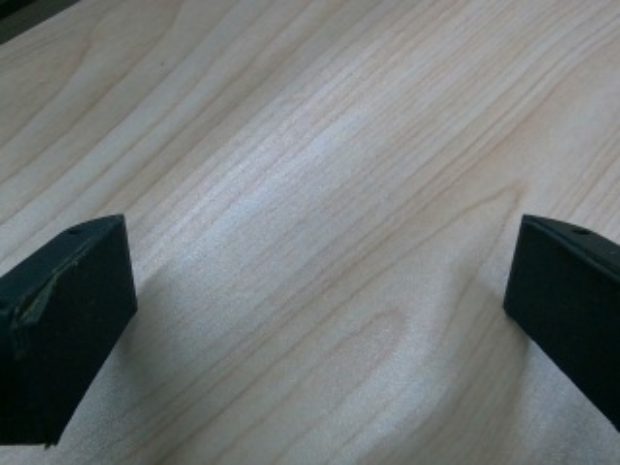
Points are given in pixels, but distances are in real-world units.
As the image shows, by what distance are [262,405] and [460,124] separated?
0.385ft

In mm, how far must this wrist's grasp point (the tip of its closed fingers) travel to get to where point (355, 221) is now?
31

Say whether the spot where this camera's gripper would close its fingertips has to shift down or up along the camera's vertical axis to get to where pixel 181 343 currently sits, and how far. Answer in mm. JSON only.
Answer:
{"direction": "down", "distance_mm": 26}

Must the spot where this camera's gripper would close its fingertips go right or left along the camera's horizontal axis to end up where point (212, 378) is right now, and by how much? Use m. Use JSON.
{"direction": "left", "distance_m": 0.032}

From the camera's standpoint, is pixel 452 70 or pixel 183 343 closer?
pixel 183 343

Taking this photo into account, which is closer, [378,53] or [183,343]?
[183,343]

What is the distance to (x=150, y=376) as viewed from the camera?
0.376ft

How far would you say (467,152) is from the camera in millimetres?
149

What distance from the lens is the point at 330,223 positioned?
0.456 ft

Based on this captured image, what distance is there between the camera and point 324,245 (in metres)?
0.136

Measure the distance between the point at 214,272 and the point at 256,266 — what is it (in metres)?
0.013

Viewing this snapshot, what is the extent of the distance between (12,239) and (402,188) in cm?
12.8

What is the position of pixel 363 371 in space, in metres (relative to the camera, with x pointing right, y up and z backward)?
(0.015, -0.040, -0.122)

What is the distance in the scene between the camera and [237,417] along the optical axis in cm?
11.6

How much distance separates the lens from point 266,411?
11.7 cm

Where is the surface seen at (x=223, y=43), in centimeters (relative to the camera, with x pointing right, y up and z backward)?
(-3.4, 7.5, -16.3)

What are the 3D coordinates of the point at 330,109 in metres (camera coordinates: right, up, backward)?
(0.007, 0.044, -0.152)

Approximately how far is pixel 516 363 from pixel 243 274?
0.272 ft

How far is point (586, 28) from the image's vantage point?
0.607ft

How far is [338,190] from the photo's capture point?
14.3 centimetres

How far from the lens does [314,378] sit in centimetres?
12.1

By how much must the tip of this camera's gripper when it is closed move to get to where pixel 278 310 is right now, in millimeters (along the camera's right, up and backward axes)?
(-14, -17, -14)

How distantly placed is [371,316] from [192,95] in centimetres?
9.9
